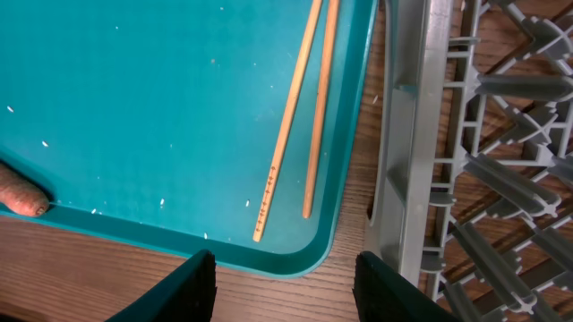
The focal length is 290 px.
The carrot: how far in front of the fingers, along the direction the hand points? Use cm. Number only. Answer: 16.3
Is the separation between the teal tray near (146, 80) and the tool tip below 30 centimetres? Answer: Yes.
State the lateral offset of the carrot with respect to the gripper tips. Use cm. Answer: 25.2 left
